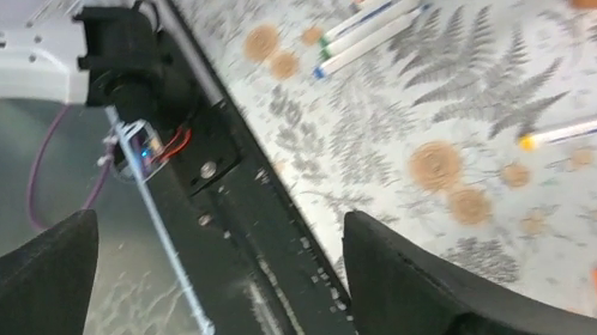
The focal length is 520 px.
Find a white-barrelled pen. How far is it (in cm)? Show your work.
Location: (339, 60)
Edges: (316, 75), (421, 12)
Apparent size = √((421 - 316)² + (75 - 12)²) = 122 px
Real size ≈ 10.4 cm
Depth = focal length · real size / apparent size = 520 · 10.4 / 122 = 44.3 cm
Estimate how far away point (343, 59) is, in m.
0.471
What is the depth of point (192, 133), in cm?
53.9
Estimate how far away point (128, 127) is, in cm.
59.7
